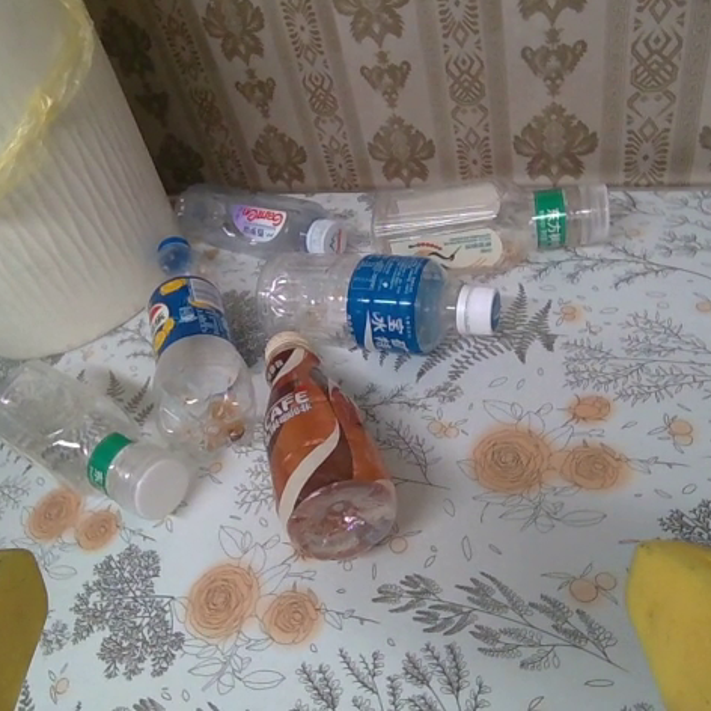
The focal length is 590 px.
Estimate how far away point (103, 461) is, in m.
0.341
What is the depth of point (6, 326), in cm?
49.0
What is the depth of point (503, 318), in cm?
40.3
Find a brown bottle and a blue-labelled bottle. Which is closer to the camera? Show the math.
Brown bottle: at (335, 493), depth ~ 27.0 cm
Blue-labelled bottle: at (375, 300), depth ~ 36.4 cm
Depths: 27.0 < 36.4
Closer to the camera: brown bottle
